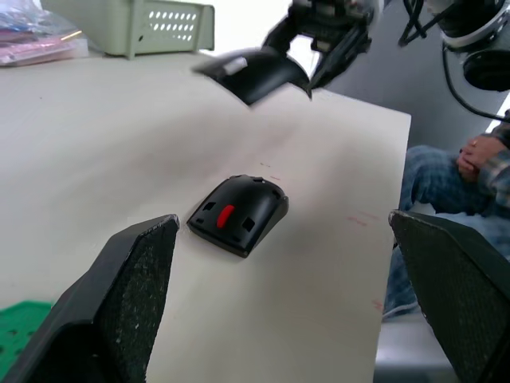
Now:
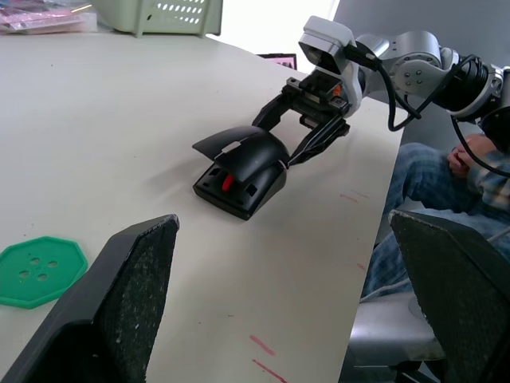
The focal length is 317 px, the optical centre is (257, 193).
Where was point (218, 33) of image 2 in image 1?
[212, 48]
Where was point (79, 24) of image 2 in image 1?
[69, 51]
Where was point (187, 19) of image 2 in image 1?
[180, 37]
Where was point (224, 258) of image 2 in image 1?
[221, 308]
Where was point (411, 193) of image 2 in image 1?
[420, 197]
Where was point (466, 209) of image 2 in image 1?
[479, 210]
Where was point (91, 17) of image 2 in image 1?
[81, 44]
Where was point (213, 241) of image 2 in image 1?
[209, 286]
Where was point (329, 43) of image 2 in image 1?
moved
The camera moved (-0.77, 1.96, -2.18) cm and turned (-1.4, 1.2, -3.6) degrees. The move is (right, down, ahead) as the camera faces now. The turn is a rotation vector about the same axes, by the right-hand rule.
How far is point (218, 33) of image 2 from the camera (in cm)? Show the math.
Match in image 1: (212, 48)
Lens distortion: small
Without the rotation = (212, 48) rotated by (1.4, -1.2, 3.6) degrees = (214, 35)
Shift in x = 214 − 218 = -4 px, too small to triangulate
Estimated depth ≈ 86.3 cm
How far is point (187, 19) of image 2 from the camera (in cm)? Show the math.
Match in image 1: (180, 37)
Lens distortion: small
Without the rotation = (180, 37) rotated by (1.4, -1.2, 3.6) degrees = (182, 22)
Shift in x = 182 − 187 = -5 px, too small to triangulate
Estimated depth ≈ 75.7 cm
